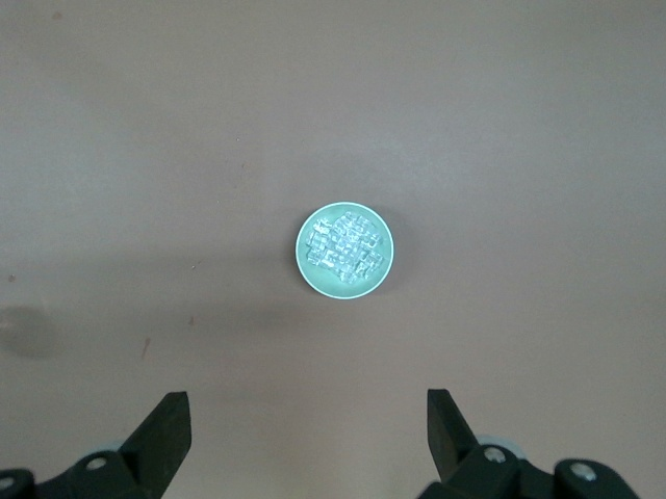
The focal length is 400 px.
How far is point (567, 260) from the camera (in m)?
0.608
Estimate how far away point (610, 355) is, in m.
0.628
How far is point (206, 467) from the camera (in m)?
0.654
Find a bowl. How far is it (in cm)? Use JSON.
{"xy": [344, 250], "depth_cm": 58.0}
